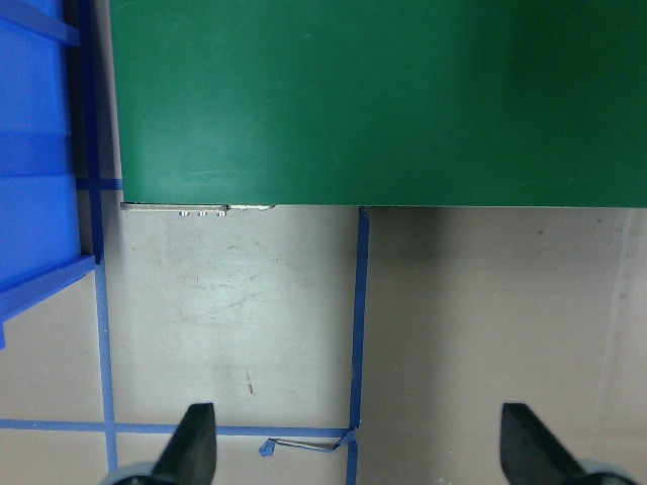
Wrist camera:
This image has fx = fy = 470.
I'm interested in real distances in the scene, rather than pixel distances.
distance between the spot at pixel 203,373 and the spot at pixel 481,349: 10.5 in
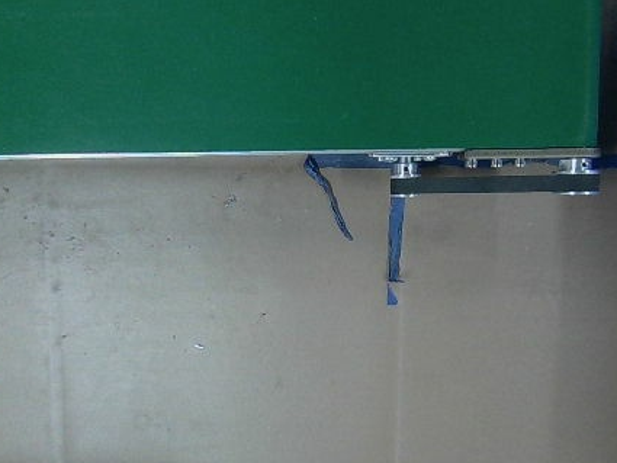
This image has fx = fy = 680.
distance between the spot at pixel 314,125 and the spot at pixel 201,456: 10.3 in
